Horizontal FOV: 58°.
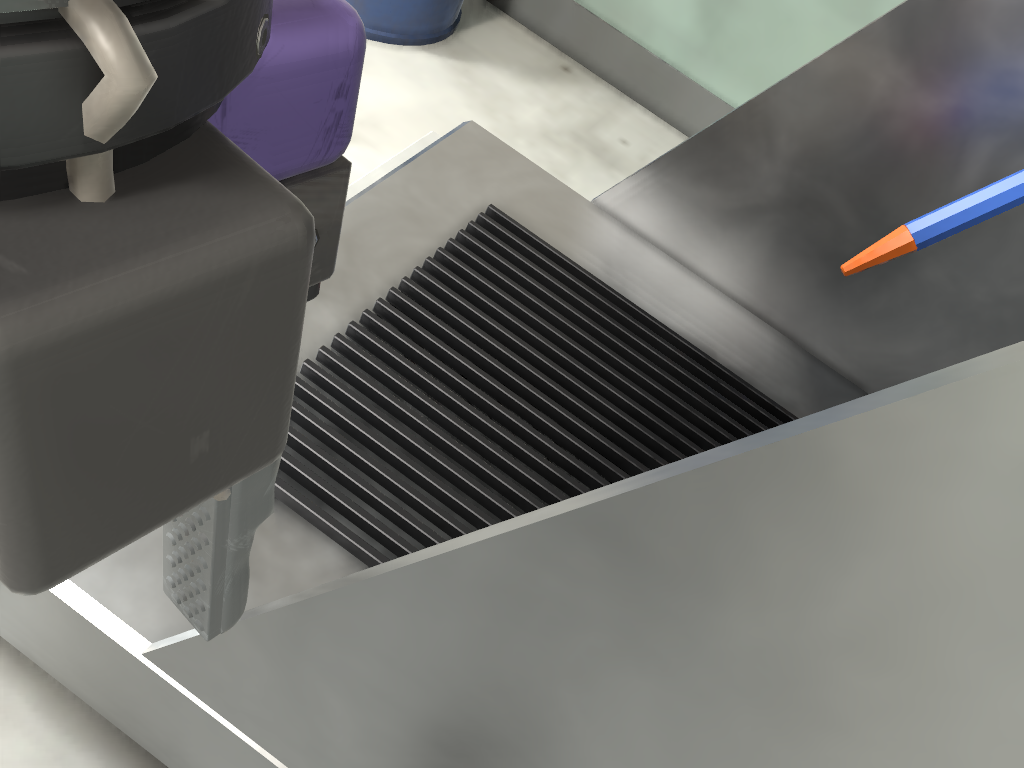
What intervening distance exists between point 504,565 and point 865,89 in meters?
0.396

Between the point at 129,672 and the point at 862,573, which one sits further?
the point at 129,672

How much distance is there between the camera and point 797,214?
21.22 inches

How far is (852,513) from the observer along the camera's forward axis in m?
0.148

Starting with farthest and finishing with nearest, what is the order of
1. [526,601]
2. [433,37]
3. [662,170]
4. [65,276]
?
[433,37] > [662,170] > [526,601] > [65,276]

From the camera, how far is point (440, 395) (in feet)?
1.427

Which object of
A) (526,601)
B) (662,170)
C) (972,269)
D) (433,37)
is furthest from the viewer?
(433,37)

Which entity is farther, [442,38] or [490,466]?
[442,38]

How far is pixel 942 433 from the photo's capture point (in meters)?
0.133

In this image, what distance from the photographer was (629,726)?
20.7cm

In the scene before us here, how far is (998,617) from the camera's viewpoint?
0.146 meters

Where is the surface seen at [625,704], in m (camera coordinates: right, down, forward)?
(0.025, 0.071, 0.203)

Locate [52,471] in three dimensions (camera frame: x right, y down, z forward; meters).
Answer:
(-0.038, 0.007, 0.076)

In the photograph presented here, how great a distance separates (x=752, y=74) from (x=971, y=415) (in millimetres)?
2655

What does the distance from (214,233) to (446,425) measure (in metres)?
0.352

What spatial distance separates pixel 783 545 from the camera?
15.8cm

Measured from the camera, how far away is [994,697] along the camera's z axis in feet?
0.507

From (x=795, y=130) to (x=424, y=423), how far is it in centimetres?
27.2

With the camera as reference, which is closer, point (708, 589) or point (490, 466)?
point (708, 589)

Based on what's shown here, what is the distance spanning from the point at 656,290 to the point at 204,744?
0.358m

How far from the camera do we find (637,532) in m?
0.172

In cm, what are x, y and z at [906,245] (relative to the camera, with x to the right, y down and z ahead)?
(17.8, -6.3, 41.6)

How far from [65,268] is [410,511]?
331 millimetres
